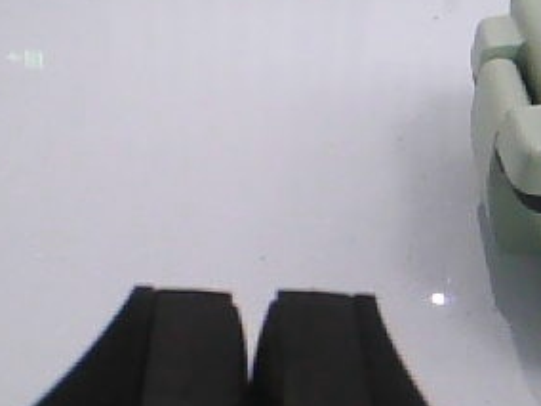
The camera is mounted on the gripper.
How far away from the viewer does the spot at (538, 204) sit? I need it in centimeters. ~37.8 cm
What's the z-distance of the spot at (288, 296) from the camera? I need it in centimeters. ~11.4 cm
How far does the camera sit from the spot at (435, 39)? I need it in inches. ~28.9 in
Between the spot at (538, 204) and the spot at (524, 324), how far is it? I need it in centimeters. ~6.6 cm
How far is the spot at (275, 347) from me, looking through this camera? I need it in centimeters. ~10.2 cm
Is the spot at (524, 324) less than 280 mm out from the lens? no
